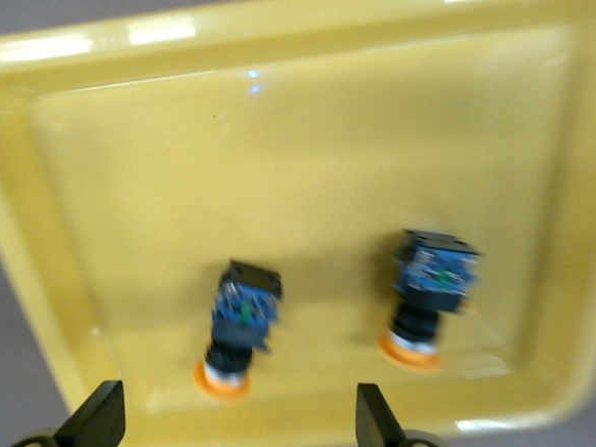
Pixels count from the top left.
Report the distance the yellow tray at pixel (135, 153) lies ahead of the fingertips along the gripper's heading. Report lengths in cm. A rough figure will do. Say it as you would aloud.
Six centimetres

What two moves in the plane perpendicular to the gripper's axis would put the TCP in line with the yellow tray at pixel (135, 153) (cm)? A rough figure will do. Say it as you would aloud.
Left by six centimetres and up by ten centimetres

